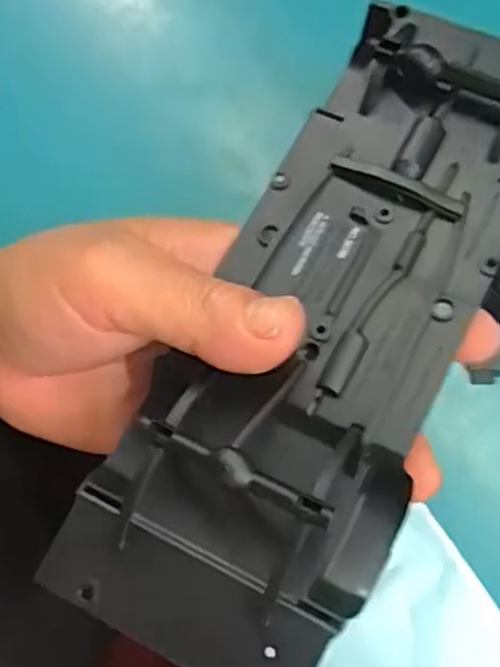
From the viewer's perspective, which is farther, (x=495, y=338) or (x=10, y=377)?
(x=10, y=377)

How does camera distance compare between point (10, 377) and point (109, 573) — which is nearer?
point (109, 573)

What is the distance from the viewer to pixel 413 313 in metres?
0.194

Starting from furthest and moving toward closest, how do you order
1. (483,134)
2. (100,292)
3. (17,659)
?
(17,659) → (483,134) → (100,292)

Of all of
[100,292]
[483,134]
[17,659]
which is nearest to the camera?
[100,292]

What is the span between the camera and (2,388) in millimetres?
225

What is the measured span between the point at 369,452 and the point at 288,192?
0.077 m

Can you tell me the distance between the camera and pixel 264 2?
51.4 cm

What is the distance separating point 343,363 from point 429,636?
99 mm

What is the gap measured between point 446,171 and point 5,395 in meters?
0.144

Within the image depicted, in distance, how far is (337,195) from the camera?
0.686 feet

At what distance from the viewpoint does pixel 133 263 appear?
0.608 feet

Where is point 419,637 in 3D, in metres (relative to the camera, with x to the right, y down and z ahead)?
(0.053, 0.095, 0.225)

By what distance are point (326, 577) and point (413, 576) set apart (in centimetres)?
5.4

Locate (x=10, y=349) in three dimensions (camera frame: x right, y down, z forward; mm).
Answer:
(-65, 5, 209)

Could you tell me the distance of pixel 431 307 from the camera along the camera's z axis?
7.65 inches

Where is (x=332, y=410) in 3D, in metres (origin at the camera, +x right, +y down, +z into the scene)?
(0.021, 0.020, 0.188)

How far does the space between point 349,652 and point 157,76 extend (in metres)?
0.481

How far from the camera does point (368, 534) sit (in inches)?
7.55

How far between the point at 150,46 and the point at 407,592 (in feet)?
1.510

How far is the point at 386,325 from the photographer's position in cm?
19.3

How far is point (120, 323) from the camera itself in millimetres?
187

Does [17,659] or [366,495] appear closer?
[366,495]
